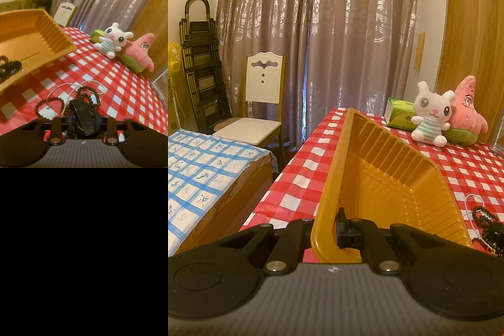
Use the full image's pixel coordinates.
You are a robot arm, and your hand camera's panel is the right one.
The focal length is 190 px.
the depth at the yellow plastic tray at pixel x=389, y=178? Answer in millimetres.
352 millimetres
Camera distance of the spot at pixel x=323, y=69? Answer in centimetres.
143 centimetres
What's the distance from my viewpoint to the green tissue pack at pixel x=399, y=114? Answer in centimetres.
57 centimetres
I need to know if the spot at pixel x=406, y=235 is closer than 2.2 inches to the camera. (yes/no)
No
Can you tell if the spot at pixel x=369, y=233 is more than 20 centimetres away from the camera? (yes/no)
No
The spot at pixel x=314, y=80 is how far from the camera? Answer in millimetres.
1488 millimetres
